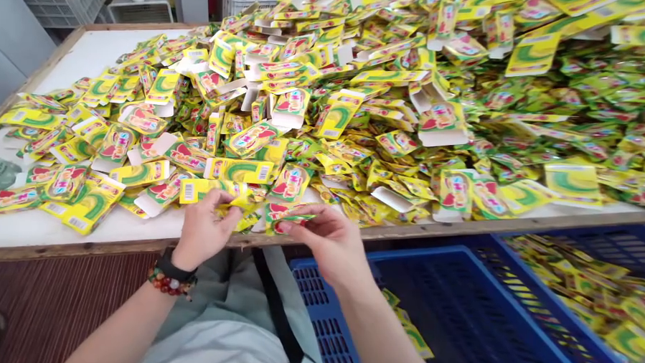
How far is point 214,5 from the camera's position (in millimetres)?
1450

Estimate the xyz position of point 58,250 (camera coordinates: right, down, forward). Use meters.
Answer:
(-0.375, 0.152, 0.232)

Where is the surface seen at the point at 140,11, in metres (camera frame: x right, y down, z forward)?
(-1.227, -1.670, 1.095)

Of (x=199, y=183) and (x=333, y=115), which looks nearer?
(x=199, y=183)

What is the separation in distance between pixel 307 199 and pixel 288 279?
0.24m

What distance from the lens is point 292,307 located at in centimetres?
47.4

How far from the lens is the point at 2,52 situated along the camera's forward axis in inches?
17.20

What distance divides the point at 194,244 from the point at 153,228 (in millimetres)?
159

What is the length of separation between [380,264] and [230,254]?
2.485 ft

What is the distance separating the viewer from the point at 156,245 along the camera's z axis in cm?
30.0

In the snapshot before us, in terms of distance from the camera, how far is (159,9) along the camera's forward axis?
115.6cm

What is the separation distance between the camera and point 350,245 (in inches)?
11.55

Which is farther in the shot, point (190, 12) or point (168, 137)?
point (190, 12)

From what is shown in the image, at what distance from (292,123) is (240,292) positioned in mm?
433

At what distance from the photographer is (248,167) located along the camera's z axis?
38.5 cm

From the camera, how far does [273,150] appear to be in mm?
410

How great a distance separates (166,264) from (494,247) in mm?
935

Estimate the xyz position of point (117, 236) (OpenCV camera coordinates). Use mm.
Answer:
(-332, 137, 304)

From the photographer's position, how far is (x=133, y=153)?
0.34 meters

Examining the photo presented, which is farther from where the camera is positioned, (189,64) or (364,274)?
(189,64)

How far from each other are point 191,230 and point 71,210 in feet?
0.83
